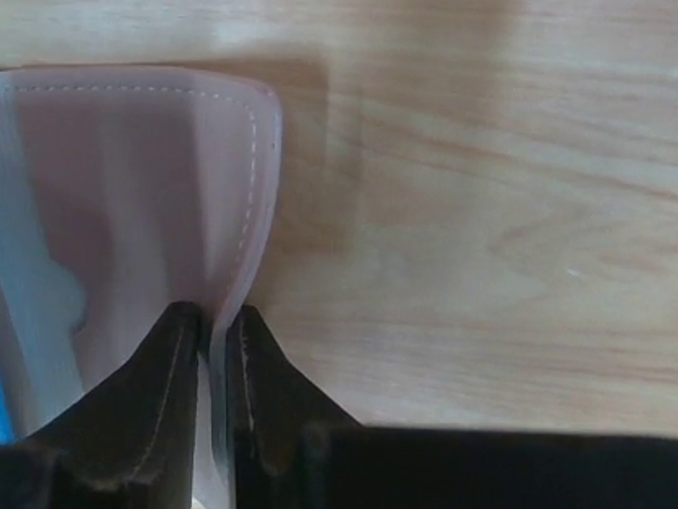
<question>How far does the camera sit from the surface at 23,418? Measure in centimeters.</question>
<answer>16.7 cm</answer>
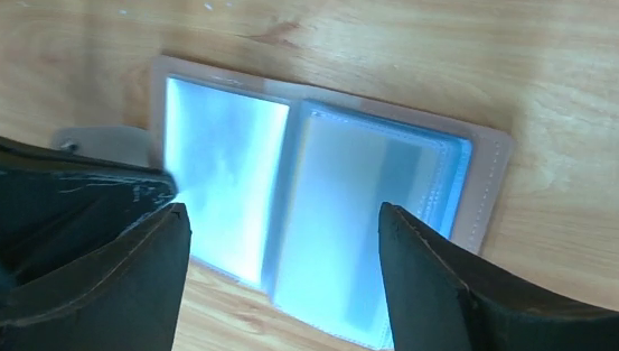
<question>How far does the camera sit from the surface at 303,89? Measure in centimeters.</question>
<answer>20.4 cm</answer>
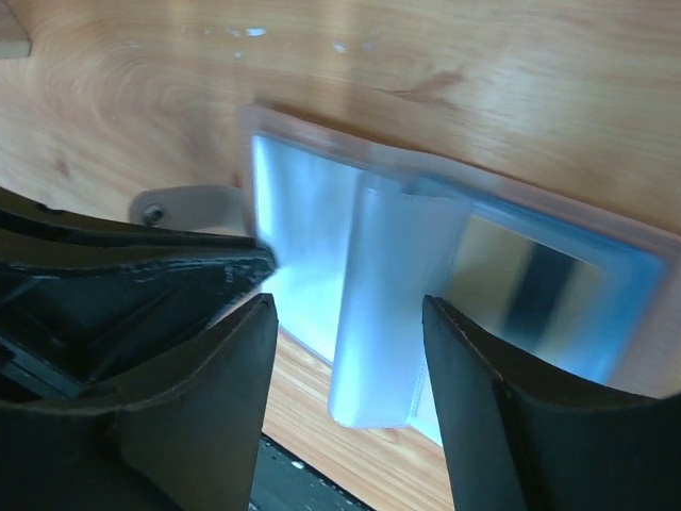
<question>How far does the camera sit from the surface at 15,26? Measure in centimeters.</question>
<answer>26.2 cm</answer>
